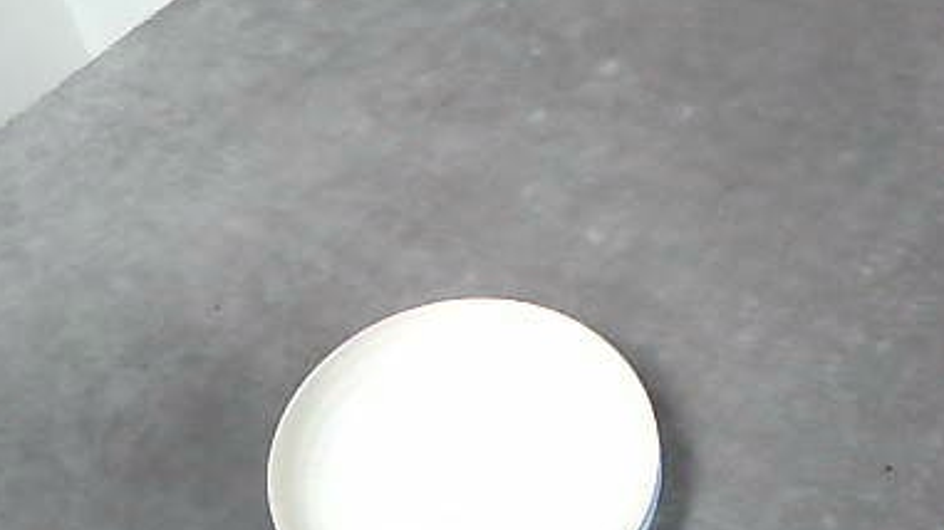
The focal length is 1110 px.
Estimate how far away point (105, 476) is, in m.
0.65
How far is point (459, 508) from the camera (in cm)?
57.0
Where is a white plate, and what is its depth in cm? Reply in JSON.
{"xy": [467, 459], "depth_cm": 59.0}
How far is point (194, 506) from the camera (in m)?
0.62
